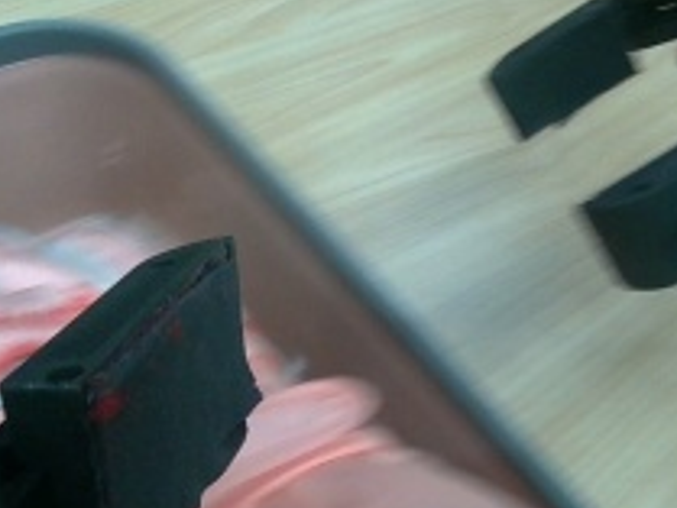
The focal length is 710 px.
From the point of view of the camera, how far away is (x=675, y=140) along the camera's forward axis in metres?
0.37

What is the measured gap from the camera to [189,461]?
0.280 feet

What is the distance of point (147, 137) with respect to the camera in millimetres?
259

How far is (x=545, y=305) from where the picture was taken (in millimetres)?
300

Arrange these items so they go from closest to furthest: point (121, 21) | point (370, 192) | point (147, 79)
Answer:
point (147, 79), point (370, 192), point (121, 21)

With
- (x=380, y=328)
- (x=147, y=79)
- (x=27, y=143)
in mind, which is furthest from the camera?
(x=27, y=143)

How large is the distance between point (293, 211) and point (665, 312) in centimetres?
19.1

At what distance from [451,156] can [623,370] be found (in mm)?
134

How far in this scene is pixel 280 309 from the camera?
23.6 cm

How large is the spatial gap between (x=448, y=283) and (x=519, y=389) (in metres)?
0.06

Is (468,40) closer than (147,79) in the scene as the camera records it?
No

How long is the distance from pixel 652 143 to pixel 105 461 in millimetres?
367

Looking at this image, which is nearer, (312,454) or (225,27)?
(312,454)

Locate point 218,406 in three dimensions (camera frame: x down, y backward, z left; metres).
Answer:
(0.019, -0.093, 0.015)

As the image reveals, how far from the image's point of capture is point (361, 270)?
19.7 cm

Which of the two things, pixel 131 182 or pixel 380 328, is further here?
pixel 131 182

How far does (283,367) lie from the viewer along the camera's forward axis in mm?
247

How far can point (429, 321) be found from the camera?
0.29 metres

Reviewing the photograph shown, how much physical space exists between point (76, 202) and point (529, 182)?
0.20 metres

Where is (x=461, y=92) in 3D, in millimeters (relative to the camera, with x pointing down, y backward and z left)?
(-89, -380, -68)

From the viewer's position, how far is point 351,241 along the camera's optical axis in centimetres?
31.3

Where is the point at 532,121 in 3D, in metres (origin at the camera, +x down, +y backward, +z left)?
(-0.037, -0.191, -0.054)

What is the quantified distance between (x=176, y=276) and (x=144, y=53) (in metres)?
0.17
